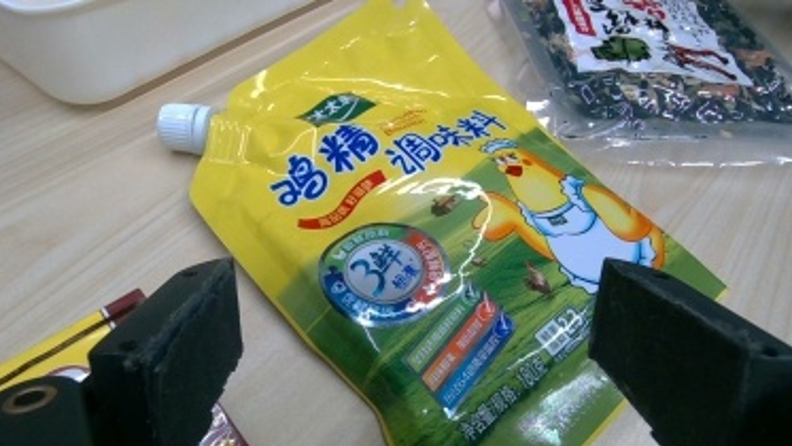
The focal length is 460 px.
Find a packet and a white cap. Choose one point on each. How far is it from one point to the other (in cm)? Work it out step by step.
Packet: pixel (421, 228), depth ≈ 16.3 cm
White cap: pixel (183, 119), depth ≈ 19.0 cm
Offset in the image plane ≈ 10.6 cm
Depth offset = 19.0 - 16.3 = 2.7 cm
Distance = √(offset in the image plane² + depth offset²) = √(10.6² + 2.7²) = 10.9 cm
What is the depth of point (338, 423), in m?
0.142
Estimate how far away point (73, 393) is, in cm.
6.1
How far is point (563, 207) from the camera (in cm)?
17.1
